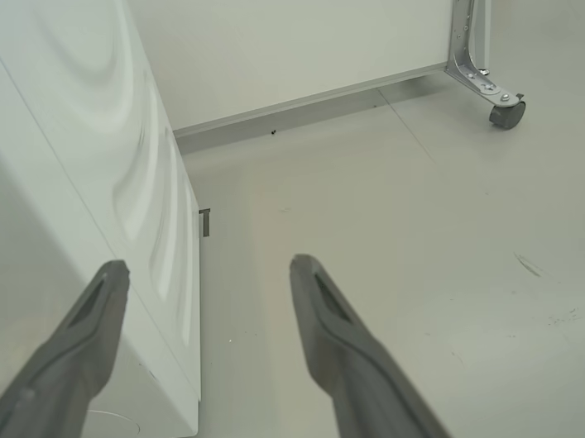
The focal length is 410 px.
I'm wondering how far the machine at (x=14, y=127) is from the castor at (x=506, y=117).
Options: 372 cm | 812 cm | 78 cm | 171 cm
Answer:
78 cm
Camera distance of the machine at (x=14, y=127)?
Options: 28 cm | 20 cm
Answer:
20 cm
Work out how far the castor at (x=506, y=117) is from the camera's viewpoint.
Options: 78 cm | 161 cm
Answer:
78 cm
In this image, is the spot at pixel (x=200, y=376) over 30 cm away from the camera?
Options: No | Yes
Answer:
Yes
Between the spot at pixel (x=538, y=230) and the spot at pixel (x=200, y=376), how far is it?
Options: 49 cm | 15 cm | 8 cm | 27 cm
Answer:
49 cm
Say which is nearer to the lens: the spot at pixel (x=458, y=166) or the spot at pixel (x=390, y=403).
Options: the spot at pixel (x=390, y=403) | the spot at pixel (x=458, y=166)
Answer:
the spot at pixel (x=390, y=403)
